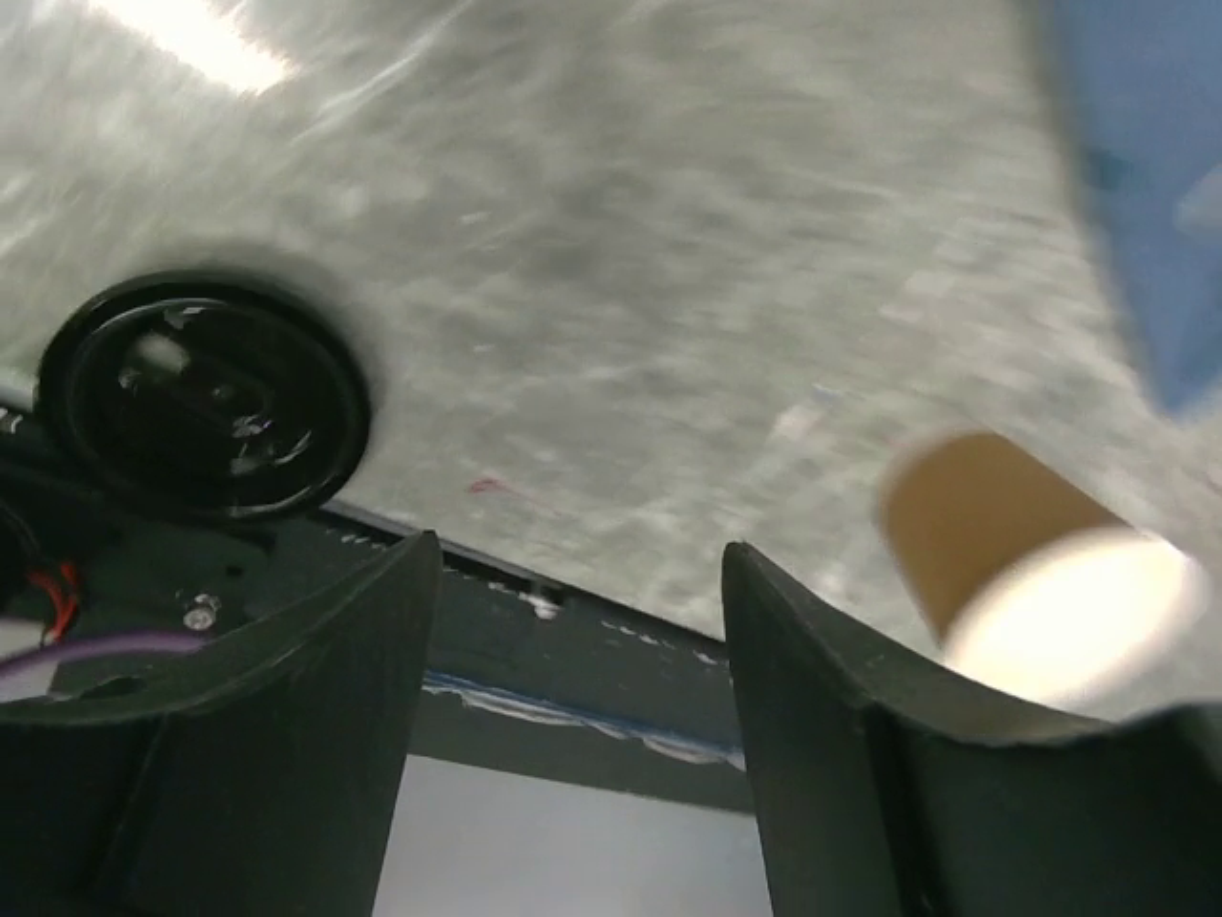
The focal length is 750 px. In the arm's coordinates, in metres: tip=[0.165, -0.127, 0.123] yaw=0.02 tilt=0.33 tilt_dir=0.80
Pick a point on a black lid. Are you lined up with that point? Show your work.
Black lid: pixel (201, 392)
Going straight down, the gripper lands at: (507, 297)
Offset right in the picture ~ -0.097 m
Offset up in the picture ~ -0.018 m
Picture right, in the arm's axes = (cos(yaw), sin(yaw)) = (cos(0.02), sin(0.02)) = (1.000, 0.020)
Picture up, in the arm's axes = (-sin(yaw), cos(yaw)) = (-0.020, 1.000)
Move = offset right * picture right + offset up * picture up = -0.097 * (1.000, 0.020) + (-0.018) * (-0.020, 1.000) = (-0.097, -0.020) m
Goal = tip + move = (0.165, -0.127) + (-0.097, -0.020) = (0.068, -0.147) m
Distance to move = sqrt((-0.097)**2 + (-0.020)**2) = 0.099 m
Lined up (within 0.02 m)? 0.099 >= 0.02, so no
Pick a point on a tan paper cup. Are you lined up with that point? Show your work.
Tan paper cup: pixel (1051, 600)
Going straight down, the gripper lands at: (507, 297)
Offset right in the picture ~ 0.178 m
Offset up in the picture ~ -0.096 m
Picture right, in the arm's axes = (cos(yaw), sin(yaw)) = (cos(0.02), sin(0.02)) = (1.000, 0.020)
Picture up, in the arm's axes = (-sin(yaw), cos(yaw)) = (-0.020, 1.000)
Move = offset right * picture right + offset up * picture up = 0.178 * (1.000, 0.020) + (-0.096) * (-0.020, 1.000) = (0.180, -0.092) m
Goal = tip + move = (0.165, -0.127) + (0.180, -0.092) = (0.345, -0.219) m
Distance to move = sqrt(0.180**2 + (-0.092)**2) = 0.202 m
Lined up (within 0.02 m)? 0.202 >= 0.02, so no
